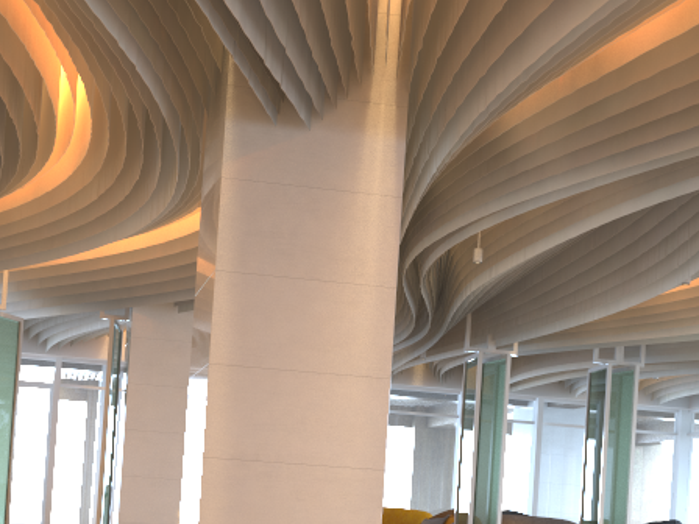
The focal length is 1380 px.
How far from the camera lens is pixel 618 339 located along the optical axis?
18.8 m

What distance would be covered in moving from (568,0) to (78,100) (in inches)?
262

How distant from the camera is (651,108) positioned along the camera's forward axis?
947cm

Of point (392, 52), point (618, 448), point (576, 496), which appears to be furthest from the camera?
point (576, 496)

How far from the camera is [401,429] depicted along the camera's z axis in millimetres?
27141

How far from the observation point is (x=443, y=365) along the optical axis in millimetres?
24158

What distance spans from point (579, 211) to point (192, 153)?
3.43 meters

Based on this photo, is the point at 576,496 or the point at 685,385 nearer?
the point at 685,385

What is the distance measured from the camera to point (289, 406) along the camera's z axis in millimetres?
9253

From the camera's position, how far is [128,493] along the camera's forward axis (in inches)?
720

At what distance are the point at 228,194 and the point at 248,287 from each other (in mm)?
638

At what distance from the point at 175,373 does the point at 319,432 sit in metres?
9.66

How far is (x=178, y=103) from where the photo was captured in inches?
379

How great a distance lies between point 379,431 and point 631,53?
2.92 meters

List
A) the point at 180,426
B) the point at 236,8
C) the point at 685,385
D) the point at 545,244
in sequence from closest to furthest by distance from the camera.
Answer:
the point at 236,8, the point at 545,244, the point at 180,426, the point at 685,385

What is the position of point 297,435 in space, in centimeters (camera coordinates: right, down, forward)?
(-35, 116, 923)

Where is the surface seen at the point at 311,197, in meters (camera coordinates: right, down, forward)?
(-0.26, -0.43, 9.53)

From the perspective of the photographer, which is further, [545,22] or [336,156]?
[336,156]

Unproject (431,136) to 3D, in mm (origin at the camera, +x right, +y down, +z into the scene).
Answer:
(587, -887, 10218)

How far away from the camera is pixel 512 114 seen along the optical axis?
10696mm

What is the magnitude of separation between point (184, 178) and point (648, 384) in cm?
1654

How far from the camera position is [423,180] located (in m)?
11.1

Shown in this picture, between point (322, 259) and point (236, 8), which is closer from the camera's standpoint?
point (236, 8)
